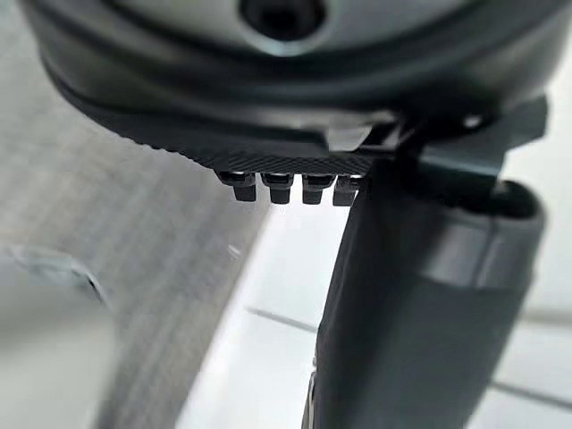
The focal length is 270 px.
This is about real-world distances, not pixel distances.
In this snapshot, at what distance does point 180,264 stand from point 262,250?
18.6 cm

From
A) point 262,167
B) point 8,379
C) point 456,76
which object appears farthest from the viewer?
point 8,379

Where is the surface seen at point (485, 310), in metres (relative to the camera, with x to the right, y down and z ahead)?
(0.031, 0.013, 0.044)

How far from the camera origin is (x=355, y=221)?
58mm

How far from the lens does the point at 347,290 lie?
0.182ft

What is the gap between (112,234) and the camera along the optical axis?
552mm

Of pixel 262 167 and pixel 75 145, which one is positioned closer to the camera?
pixel 262 167

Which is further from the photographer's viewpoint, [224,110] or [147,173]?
[147,173]

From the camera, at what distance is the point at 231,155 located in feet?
0.226

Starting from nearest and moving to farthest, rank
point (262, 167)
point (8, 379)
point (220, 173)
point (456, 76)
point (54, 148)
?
point (456, 76) < point (262, 167) < point (220, 173) < point (8, 379) < point (54, 148)

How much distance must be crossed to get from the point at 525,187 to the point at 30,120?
75.2 centimetres

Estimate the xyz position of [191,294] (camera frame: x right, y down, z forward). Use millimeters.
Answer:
(-241, 151, 608)

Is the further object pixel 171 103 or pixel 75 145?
pixel 75 145

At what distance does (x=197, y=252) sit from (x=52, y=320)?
0.463 meters

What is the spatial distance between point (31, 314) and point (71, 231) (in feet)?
1.516

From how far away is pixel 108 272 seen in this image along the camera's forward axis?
21.31 inches

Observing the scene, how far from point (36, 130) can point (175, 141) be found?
680 millimetres

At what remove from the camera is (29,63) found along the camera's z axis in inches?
20.32

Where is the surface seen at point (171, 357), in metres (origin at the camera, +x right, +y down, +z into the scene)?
(-0.272, 0.279, 0.575)

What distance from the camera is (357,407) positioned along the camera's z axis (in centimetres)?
5.3

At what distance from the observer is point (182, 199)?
62.1 centimetres

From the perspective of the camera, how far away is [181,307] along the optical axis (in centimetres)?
59.6

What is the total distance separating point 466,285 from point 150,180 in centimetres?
66.6
